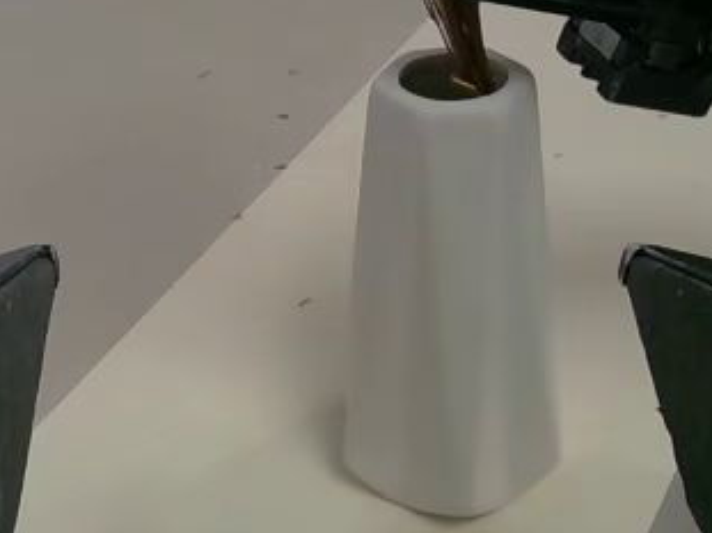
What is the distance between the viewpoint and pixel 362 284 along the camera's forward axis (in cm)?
26.7

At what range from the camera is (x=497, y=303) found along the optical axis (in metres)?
0.260

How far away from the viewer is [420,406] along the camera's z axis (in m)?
0.274

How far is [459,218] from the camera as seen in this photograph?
24.2 centimetres

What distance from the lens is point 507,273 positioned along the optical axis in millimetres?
256

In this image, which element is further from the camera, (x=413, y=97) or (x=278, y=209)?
(x=278, y=209)

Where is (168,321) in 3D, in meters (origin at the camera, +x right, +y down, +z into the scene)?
(-0.080, 0.023, 0.381)

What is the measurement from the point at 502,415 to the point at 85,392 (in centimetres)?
16.3

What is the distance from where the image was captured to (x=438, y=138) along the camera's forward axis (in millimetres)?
229

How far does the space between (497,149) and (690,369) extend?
14.5cm

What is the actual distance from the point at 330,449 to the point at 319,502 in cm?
2.3

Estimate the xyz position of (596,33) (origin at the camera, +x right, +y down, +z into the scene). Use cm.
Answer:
(6.0, -5.9, 23.1)

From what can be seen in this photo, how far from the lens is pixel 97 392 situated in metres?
0.348

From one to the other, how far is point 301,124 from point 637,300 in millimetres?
425

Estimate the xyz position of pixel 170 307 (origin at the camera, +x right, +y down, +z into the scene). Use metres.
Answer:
(-0.080, 0.018, 0.388)

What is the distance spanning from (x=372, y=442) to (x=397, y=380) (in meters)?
0.030

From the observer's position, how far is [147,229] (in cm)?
43.7

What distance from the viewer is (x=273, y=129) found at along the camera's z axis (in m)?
0.511

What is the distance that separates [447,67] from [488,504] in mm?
139

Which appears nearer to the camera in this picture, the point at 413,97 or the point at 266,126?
the point at 413,97
